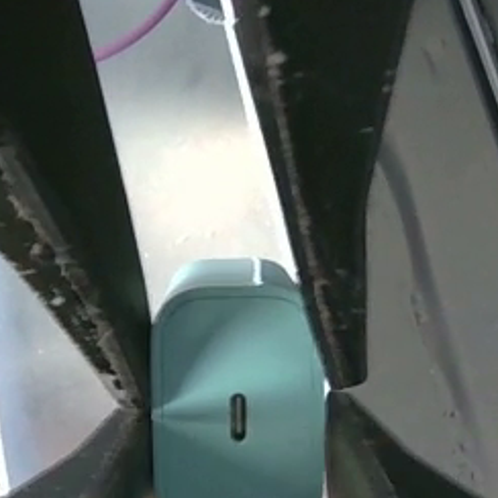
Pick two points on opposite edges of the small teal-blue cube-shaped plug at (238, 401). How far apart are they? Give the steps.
True size ≈ 2.7 cm
Endpoints: (154, 401), (323, 401)
Apparent size = 323 − 154 = 169 px
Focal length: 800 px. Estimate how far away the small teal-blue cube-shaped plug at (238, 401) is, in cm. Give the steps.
Depth = focal length × true size / apparent size = 800 × 2.7 / 169 = 12.8 cm
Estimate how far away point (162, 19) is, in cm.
47.9
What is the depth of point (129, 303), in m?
0.12
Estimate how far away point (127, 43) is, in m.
0.49
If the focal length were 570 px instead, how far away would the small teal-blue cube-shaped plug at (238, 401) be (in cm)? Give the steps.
Depth = focal length × true size / apparent size = 570 × 2.7 / 169 = 9.1 cm
